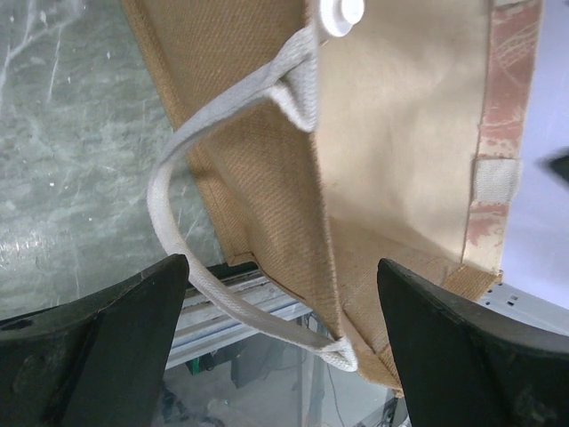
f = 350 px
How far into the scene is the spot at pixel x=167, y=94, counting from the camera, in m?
0.325 meters or so.
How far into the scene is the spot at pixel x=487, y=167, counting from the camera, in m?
0.294 meters or so.
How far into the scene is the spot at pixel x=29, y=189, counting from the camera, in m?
0.290 meters or so.
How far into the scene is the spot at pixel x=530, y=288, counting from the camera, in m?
0.728 meters or so.
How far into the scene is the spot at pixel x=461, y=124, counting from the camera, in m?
0.297 meters or so.
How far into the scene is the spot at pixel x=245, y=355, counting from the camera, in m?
1.050 meters or so.
